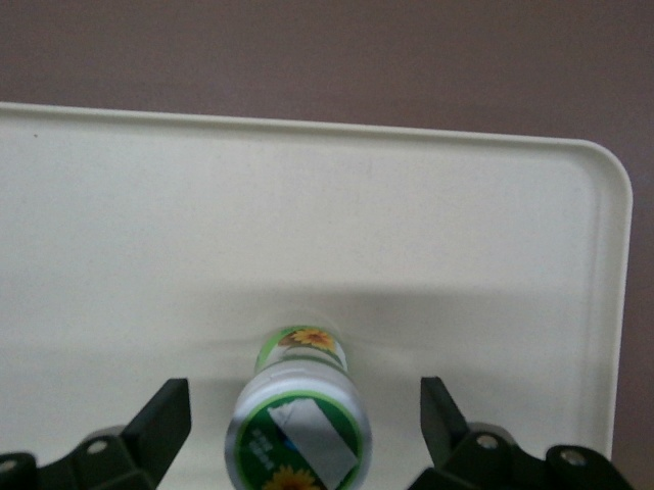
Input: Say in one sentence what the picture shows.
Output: A robot gripper's black fingers are positioned on either side of a small white and green container on a cream tray.
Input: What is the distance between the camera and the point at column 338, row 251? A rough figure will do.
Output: about 22 centimeters
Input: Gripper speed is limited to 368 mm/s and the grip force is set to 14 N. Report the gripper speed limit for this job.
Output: The gripper speed limit is 368 mm/s.
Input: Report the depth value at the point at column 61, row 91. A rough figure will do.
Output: about 21 centimeters
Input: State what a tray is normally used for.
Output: Holding or carrying items
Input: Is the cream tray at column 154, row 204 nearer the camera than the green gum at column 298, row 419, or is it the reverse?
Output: the green gum
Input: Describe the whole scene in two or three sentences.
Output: A pale, cream-coloured tray with a rounded corner and a raised rim lies on a brownish surface. Near the bottom of the view is a small white container with a green label and yellow-orange flowers on its lid and side. Two black gripper fingers reach in from the lower edge, one on either side of the container.
